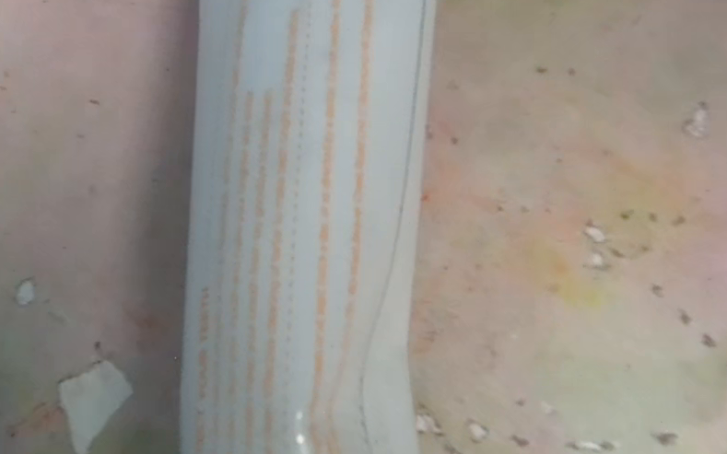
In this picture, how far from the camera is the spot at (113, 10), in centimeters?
13 centimeters

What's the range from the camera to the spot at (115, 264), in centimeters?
12 centimeters

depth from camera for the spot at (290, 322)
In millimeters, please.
92 millimeters

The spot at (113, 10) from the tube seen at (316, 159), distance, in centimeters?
7 centimeters

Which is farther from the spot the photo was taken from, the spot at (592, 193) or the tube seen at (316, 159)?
The spot at (592, 193)

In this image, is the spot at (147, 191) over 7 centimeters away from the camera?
Yes

